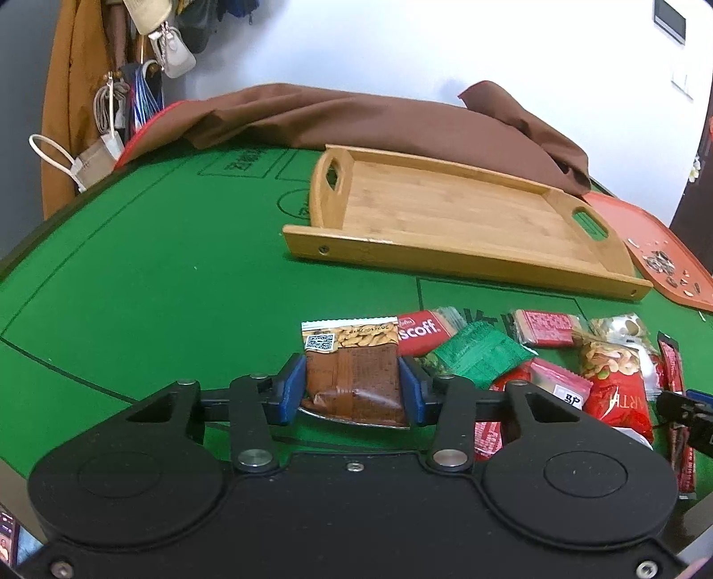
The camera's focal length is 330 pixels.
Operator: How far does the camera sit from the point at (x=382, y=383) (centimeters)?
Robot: 13.8 centimeters
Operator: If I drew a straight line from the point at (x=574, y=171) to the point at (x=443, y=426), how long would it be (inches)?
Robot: 26.8 inches
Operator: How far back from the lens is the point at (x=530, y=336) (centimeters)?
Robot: 21.1 centimeters
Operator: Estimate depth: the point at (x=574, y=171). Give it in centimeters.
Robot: 54.1 centimeters
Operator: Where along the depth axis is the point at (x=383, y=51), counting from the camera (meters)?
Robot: 0.832 meters
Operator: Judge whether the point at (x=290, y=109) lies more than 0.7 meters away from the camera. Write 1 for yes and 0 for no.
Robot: 0
